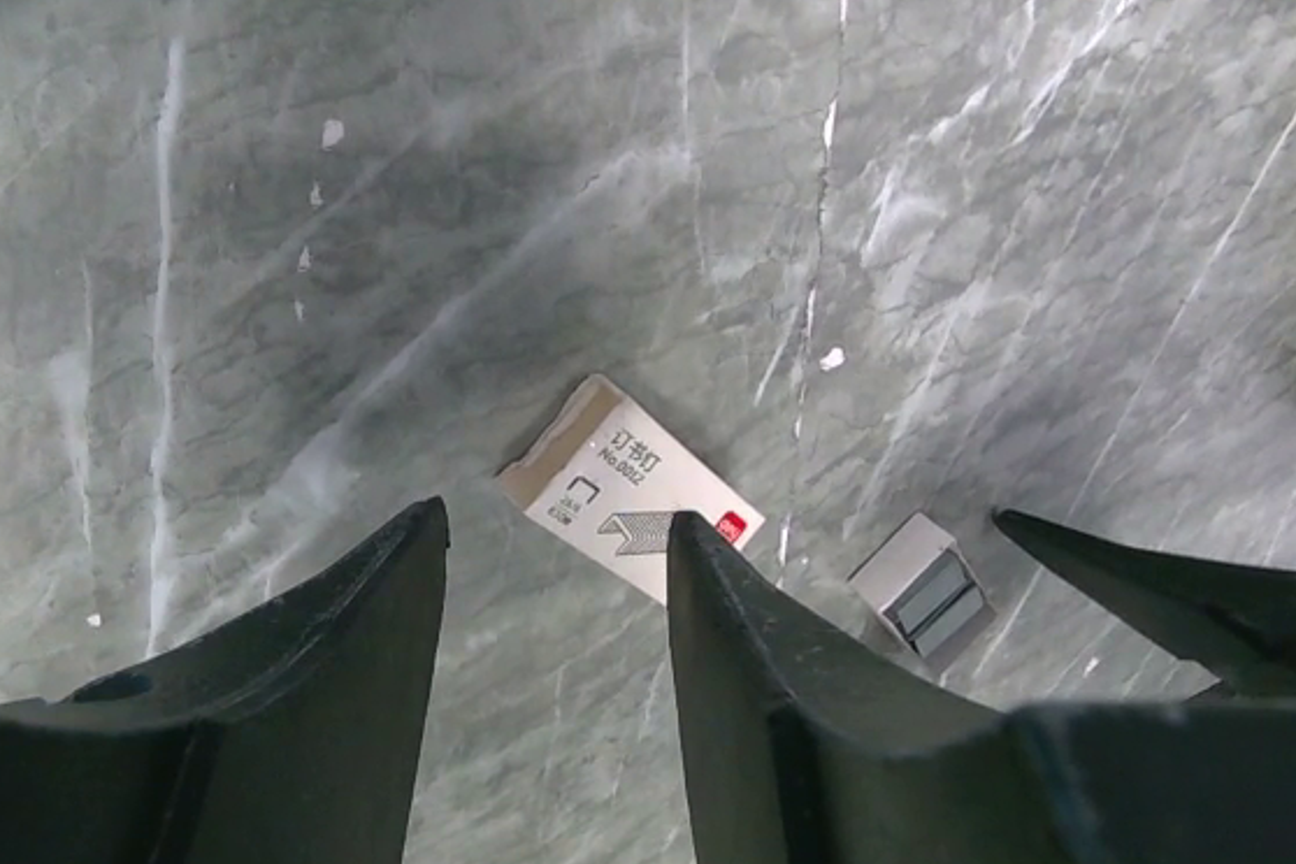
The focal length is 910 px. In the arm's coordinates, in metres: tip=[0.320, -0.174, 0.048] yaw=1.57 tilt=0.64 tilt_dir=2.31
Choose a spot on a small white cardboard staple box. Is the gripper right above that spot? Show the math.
Small white cardboard staple box: pixel (602, 479)
Spot straight below the gripper: (470, 429)
Offset right in the picture ≈ 0.021 m
Offset up in the picture ≈ -0.009 m
Picture right, in the arm's axes = (cos(yaw), sin(yaw)) = (cos(1.57), sin(1.57)) = (0.001, 1.000)
Picture up, in the arm's axes = (-sin(yaw), cos(yaw)) = (-1.000, 0.001)
Move = offset right · picture right + offset up · picture up = 0.021 · (0.001, 1.000) + (-0.009) · (-1.000, 0.001) = (0.009, 0.021) m
New position = tip + move = (0.320, -0.174) + (0.009, 0.021) = (0.329, -0.153) m
Distance to move = √(0.009² + 0.021²) = 0.023 m
Lined up (within 0.02 m)? 0.023 ≥ 0.02, so no
